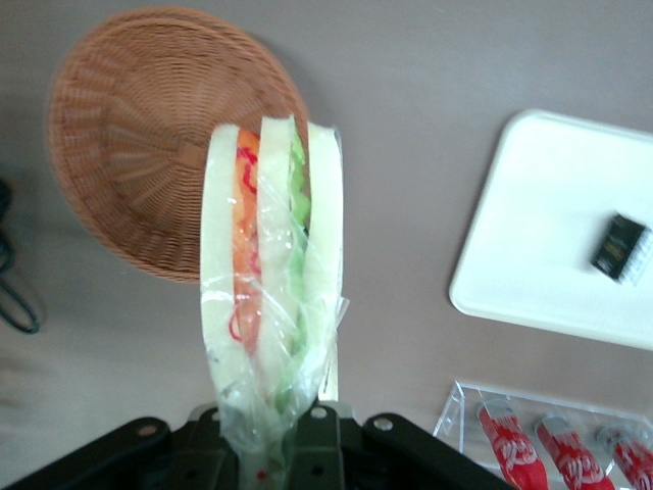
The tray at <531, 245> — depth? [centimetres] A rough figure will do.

About 50 centimetres from the camera.

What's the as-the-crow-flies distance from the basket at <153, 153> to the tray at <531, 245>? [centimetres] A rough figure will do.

They're about 48 centimetres apart.

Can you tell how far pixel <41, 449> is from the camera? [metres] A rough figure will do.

Roughly 0.67 metres.

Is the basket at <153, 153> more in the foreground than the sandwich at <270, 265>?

No

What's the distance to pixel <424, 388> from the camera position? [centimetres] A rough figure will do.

59 centimetres, roughly.

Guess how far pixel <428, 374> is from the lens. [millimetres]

584 millimetres from the camera.

